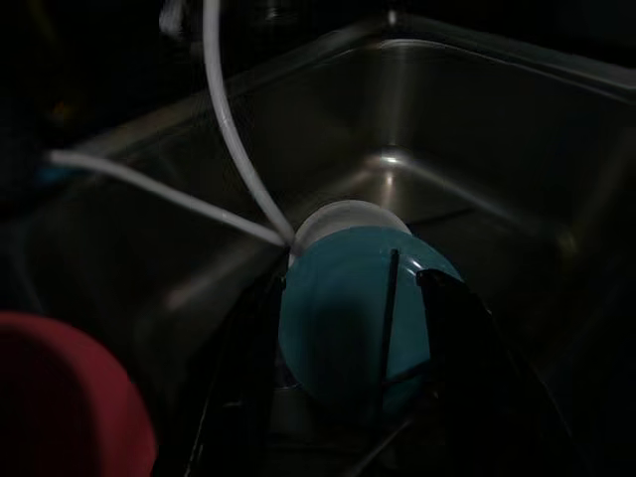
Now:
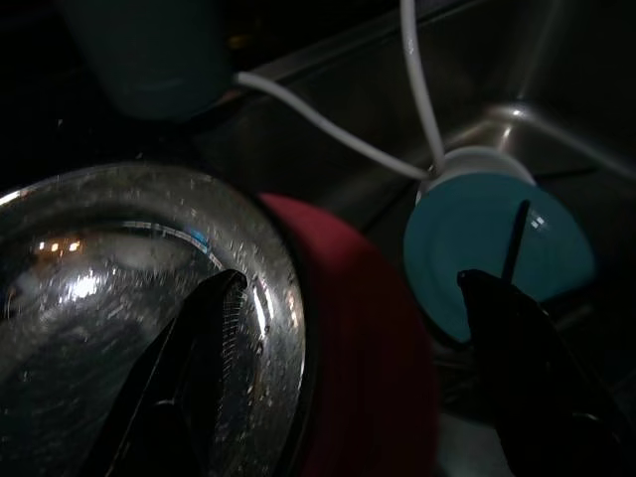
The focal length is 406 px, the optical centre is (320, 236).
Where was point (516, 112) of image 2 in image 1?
[393, 159]
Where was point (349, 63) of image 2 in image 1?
[194, 129]
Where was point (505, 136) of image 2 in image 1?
[389, 183]
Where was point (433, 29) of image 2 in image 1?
[286, 88]
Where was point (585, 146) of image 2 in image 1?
[461, 187]
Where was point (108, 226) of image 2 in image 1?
out of view
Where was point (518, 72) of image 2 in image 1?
[387, 121]
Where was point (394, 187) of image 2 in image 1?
[275, 248]
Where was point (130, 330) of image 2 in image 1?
out of view
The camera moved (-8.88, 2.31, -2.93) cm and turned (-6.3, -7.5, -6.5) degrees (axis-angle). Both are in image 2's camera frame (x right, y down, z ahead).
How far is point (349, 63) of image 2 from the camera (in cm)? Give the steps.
Match in image 1: (194, 129)
Lens distortion: small
Corrected for the turn = (194, 129) rotated by (6.3, 7.5, 6.5) degrees = (262, 73)
Disparity in x = 262 - 349 = -87 px
Pixels from centre = 262 - 320 = -58 px
Depth = (focal length * move right - pixels from centre * move ahead) / disparity = (406 * (-8.88) - (-58) * (-2.93)) / (-87) = (-3605.28 - 169.94) / (-87) = -3775.22 / (-87) = 43.4 cm
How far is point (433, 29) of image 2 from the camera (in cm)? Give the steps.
Match in image 1: (286, 88)
Lens distortion: small
Corrected for the turn = (286, 88) rotated by (6.3, 7.5, 6.5) degrees = (359, 35)
Disparity in x = 359 - 433 = -74 px
Pixels from centre = 359 - 320 = 39 px
Depth = (focal length * move right - pixels from centre * move ahead) / disparity = (406 * (-8.88) - 39 * (-2.93)) / (-74) = (-3605.28 - (-114.27)) / (-74) = -3491.01 / (-74) = 47.2 cm
